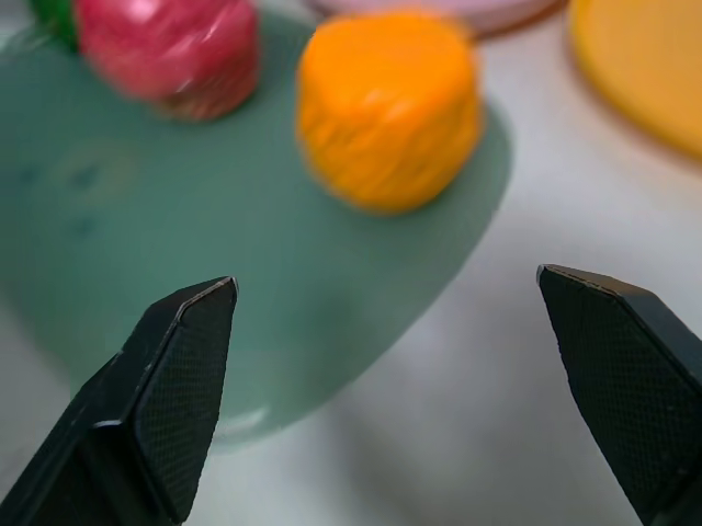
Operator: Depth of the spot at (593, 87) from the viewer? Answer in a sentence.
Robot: The range from the camera to the spot at (593, 87) is 205mm.
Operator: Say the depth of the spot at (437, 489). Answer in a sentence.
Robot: From the look of it, the spot at (437, 489) is 121mm from the camera.
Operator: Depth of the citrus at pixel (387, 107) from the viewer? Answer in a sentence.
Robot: Relative to the camera, the citrus at pixel (387, 107) sits at a depth of 131mm.
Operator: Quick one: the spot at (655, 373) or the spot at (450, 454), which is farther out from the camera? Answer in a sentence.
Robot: Looking at the spot at (450, 454) and the spot at (655, 373), the one further back is the spot at (450, 454).
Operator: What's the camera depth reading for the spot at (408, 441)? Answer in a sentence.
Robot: The photo places the spot at (408, 441) at a depth of 130mm.
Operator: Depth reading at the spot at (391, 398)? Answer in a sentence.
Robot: The spot at (391, 398) sits 138mm from the camera.
